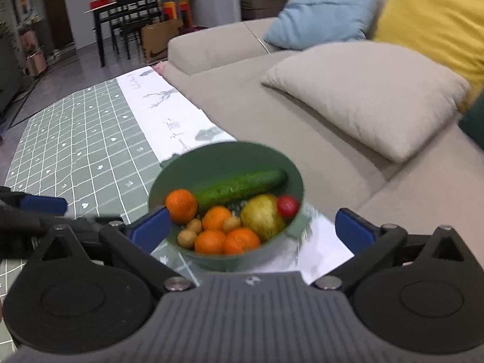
Q1. The small red fruit located at <287, 205> — how wide is it in reality, in centimetres?
A1. 2.6 centimeters

Q2. which is deeper the small brown fruit located at <188, 237> or the green bowl located at <197, 170>
A2. the green bowl

